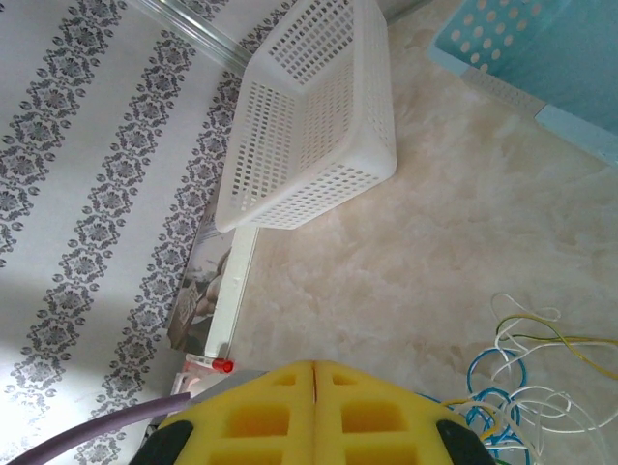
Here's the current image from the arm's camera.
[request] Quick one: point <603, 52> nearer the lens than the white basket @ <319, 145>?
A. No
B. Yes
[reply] B. Yes
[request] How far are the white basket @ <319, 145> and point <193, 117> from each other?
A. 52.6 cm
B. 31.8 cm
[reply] B. 31.8 cm
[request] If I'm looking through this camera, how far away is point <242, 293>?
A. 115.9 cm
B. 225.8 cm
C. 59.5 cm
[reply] C. 59.5 cm
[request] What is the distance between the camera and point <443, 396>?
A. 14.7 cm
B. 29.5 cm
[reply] B. 29.5 cm
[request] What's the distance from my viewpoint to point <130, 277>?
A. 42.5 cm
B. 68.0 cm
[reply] B. 68.0 cm
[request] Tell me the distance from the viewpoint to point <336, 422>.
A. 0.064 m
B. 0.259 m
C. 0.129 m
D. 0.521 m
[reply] A. 0.064 m
